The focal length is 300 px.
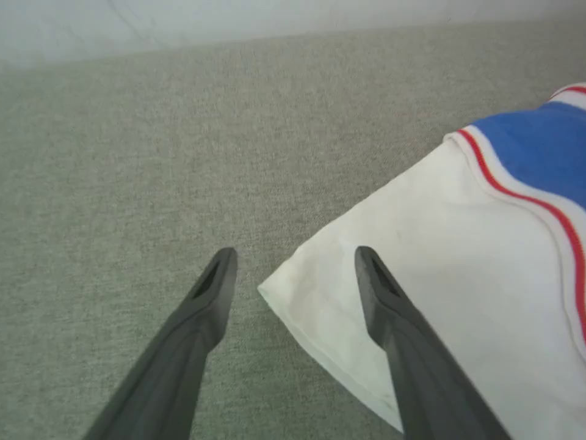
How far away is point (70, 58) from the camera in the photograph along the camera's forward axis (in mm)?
352

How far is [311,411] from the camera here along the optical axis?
0.376 ft

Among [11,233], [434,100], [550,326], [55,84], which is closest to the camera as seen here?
[550,326]

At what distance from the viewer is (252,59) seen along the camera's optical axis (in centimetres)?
22.8

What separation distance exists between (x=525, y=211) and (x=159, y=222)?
0.18 m

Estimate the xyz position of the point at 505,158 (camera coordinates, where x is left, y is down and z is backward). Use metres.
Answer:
(-0.109, -0.031, -0.148)

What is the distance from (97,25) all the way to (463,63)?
14.45 inches

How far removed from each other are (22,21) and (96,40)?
0.07 meters

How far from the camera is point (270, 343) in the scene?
12.6 centimetres

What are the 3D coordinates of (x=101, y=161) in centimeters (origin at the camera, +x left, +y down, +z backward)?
(11.0, -3.4, -17.7)

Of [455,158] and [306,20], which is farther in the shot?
[306,20]

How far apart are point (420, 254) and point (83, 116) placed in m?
0.22

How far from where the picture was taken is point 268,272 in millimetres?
139

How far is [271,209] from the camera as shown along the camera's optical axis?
0.15 m

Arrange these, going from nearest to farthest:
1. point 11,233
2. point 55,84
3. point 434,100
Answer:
point 11,233
point 434,100
point 55,84

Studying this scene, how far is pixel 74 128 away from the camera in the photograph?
19.4 cm

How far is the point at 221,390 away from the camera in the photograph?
4.68 inches

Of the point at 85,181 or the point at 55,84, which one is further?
the point at 55,84

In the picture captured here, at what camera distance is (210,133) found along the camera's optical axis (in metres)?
0.18

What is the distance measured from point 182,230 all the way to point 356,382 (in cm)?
10.3

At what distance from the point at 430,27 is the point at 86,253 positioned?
29.2 centimetres

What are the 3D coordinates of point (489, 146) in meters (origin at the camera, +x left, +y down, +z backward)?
(-0.103, -0.038, -0.152)
